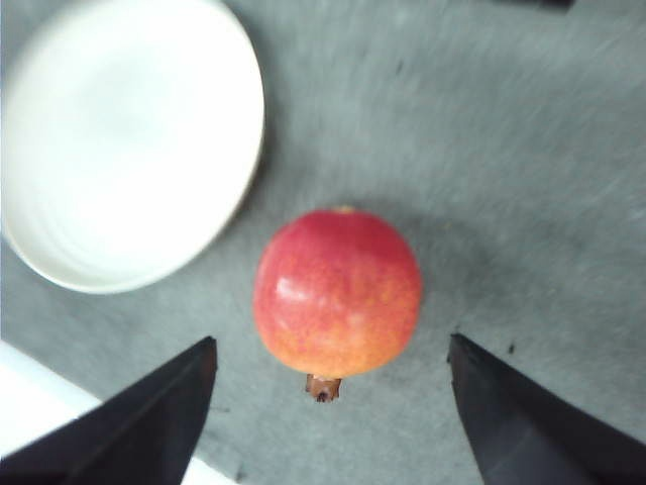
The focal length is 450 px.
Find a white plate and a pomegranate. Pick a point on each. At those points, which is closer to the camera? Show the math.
White plate: at (133, 120), depth ≈ 31.1 cm
Pomegranate: at (337, 293), depth ≈ 17.7 cm
Depths: 17.7 < 31.1
Closer: pomegranate
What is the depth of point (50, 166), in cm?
32.1
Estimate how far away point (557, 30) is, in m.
0.24
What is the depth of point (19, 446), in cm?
29.9
